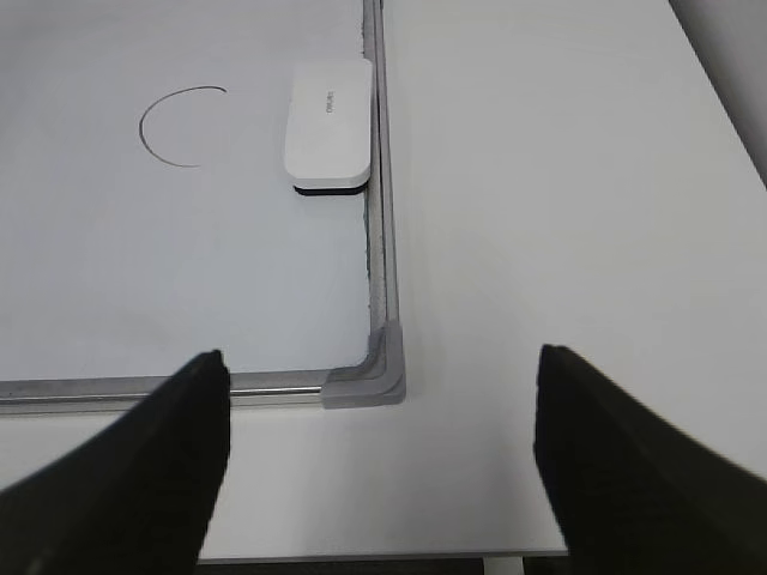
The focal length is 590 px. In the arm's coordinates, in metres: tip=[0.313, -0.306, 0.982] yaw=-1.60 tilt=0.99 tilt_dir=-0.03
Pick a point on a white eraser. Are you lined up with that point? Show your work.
White eraser: pixel (328, 116)
Spot straight below the gripper: (376, 526)
Error right in the image ≈ -0.030 m
Error up in the image ≈ 0.273 m
Image right, in the arm's axes = (cos(yaw), sin(yaw)) = (cos(-1.60), sin(-1.60)) = (-0.029, -1.000)
Image up, in the arm's axes = (-sin(yaw), cos(yaw)) = (1.000, -0.029)
Move = error right * image right + error up * image up = -0.030 * (-0.029, -1.000) + 0.273 * (1.000, -0.029) = (0.274, 0.022) m
Target = tip + move = (0.313, -0.306) + (0.274, 0.022) = (0.587, -0.284) m
Distance to move = sqrt(0.274^2 + 0.022^2) = 0.275 m
Lined up (within 0.02 m)? 0.275 >= 0.02, so no
